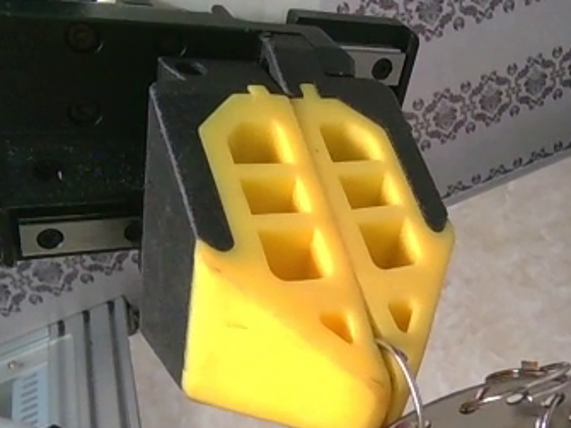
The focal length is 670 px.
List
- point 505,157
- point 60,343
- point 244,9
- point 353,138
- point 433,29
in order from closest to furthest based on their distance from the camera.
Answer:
point 353,138 < point 244,9 < point 433,29 < point 60,343 < point 505,157

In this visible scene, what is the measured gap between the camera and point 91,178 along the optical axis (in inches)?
6.16

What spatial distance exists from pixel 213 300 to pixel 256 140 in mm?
35

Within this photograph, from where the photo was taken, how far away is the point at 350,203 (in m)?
0.130

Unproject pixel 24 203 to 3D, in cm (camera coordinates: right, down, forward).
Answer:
(-5.6, -0.2, 15.6)

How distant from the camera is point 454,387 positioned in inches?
22.86

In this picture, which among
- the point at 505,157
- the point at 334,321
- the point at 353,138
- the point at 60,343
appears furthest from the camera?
the point at 505,157

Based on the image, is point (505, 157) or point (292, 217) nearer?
point (292, 217)

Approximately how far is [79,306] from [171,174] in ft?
2.371

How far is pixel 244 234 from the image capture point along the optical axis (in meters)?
0.113

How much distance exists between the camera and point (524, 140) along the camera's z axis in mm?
835

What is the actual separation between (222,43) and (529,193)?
26.22 inches

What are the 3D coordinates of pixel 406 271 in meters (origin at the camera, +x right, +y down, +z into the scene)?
(0.022, 0.010, 0.118)

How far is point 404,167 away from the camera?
5.27 inches

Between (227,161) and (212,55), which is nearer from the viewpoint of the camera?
(227,161)

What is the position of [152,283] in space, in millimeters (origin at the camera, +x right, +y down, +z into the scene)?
(-26, 14, 139)

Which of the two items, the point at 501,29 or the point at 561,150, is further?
the point at 561,150

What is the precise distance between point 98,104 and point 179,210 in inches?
1.62

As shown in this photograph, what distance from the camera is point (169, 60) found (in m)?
0.141

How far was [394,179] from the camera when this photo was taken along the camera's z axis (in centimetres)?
13.1

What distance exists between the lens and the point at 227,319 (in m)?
0.111

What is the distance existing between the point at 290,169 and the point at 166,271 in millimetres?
30

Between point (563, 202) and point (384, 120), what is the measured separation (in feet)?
2.123
